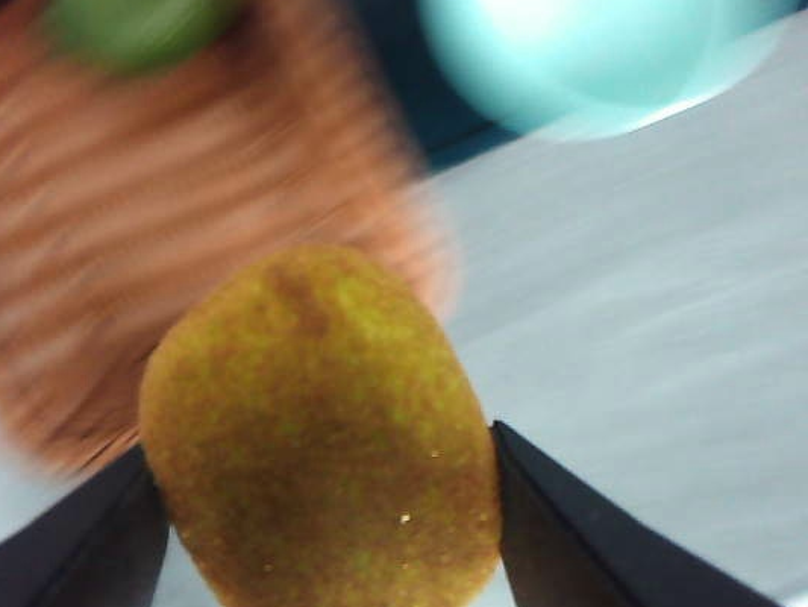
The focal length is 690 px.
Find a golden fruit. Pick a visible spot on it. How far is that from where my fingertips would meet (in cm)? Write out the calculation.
Where the fingertips would meet: at (340, 444), depth ≈ 12.3 cm
Golden fruit: at (323, 446), depth ≈ 10.1 cm
Ahead = object depth - fingertip depth = 10.1 - 12.3 = -2.2 cm
Right of the fingertips ≈ -0.3 cm
Down from the fingertips ≈ -0.5 cm
Straight-line distance = √(ahead² + right² + down²) = √((-2.2)² + (-0.3)² + (-0.5)²) = 2.3 cm
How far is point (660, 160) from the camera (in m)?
0.323
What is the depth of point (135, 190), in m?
0.325
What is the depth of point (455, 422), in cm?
10.6
